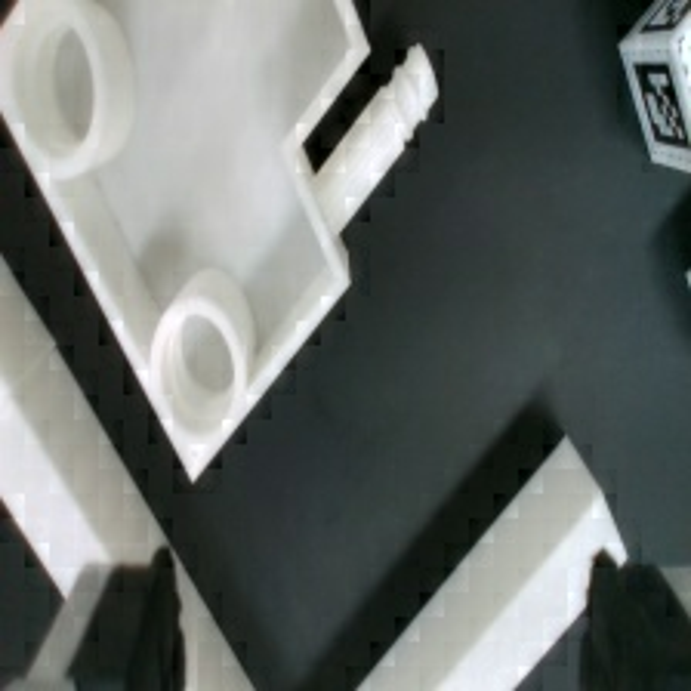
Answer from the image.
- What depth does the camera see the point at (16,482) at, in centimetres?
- 17.3 cm.
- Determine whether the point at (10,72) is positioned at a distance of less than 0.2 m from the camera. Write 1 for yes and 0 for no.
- 1
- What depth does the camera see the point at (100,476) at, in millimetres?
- 188 mm.
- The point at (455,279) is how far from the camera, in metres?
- 0.197 m.
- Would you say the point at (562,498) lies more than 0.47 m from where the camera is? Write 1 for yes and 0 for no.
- 0
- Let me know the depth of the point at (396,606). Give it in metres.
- 0.221 m.
